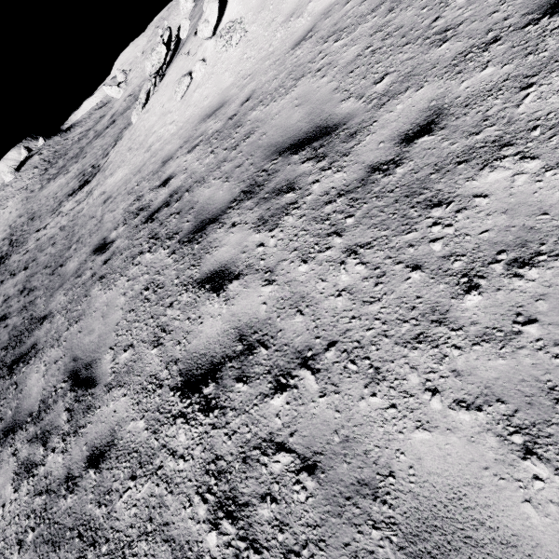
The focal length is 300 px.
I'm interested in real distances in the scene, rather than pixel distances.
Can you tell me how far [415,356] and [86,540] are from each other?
291 cm

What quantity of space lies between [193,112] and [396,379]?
27.4ft

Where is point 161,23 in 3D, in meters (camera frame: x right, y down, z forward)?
(-16.57, -35.89, 41.69)

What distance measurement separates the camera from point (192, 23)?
12.8 metres

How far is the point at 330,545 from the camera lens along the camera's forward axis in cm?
144

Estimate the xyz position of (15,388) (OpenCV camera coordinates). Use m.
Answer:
(-4.54, 1.88, 5.04)

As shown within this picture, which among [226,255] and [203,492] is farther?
[226,255]

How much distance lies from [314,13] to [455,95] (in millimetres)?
4600

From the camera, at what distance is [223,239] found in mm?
3501

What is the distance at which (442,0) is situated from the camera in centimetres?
318

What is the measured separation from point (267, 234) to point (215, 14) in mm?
7646

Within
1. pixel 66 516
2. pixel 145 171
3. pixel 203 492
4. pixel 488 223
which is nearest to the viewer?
pixel 488 223

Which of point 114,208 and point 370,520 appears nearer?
point 370,520

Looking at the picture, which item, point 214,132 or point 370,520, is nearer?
point 370,520

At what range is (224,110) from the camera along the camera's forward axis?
6111 millimetres

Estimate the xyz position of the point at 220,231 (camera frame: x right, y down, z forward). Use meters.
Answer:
(-0.73, -0.59, 3.64)

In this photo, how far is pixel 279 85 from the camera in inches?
191

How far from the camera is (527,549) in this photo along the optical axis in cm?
111

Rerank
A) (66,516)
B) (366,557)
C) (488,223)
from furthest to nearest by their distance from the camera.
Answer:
(66,516)
(488,223)
(366,557)

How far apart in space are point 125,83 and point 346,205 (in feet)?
193

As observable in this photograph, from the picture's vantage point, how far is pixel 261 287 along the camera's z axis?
2687mm

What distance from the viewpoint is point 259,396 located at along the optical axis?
6.93 feet

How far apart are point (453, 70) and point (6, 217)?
5992 centimetres
